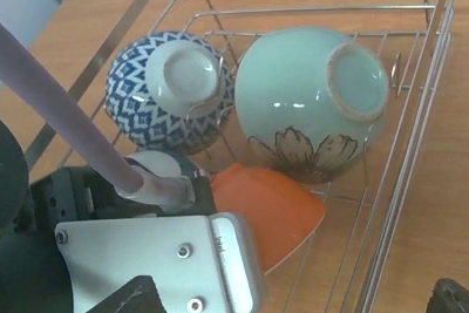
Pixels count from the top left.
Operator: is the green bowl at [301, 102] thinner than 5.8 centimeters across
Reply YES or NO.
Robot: NO
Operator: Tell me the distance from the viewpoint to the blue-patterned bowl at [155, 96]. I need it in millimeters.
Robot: 374
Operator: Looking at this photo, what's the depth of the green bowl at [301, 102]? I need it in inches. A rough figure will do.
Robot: 12
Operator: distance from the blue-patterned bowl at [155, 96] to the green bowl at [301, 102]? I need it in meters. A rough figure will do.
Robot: 0.14
